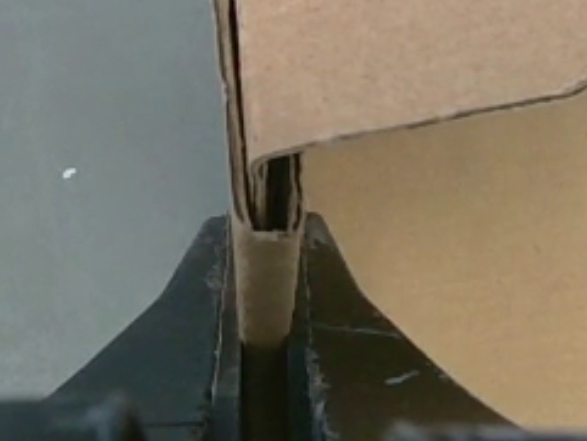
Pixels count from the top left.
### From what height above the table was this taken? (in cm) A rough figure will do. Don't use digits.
twenty-six centimetres

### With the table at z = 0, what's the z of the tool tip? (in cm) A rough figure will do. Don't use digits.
eleven centimetres

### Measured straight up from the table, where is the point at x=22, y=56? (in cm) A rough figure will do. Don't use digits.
zero centimetres

